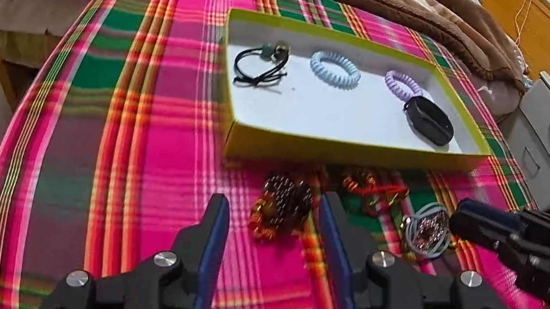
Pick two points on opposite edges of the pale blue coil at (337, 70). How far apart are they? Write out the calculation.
True size ≈ 5.5 cm
Edges: (310, 57), (359, 81)
Size in the image = sqrt((359 - 310)^2 + (81 - 57)^2) = 55 px
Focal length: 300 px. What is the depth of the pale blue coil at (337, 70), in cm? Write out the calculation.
Depth = focal length * true size / size in the image = 300 * 5.5 / 55 = 30.0 cm
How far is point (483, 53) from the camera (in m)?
0.76
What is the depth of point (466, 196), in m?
0.26
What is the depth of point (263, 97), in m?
0.25
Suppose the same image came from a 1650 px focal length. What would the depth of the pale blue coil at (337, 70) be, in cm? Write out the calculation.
Depth = focal length * true size / size in the image = 1650 * 5.5 / 55 = 165.0 cm
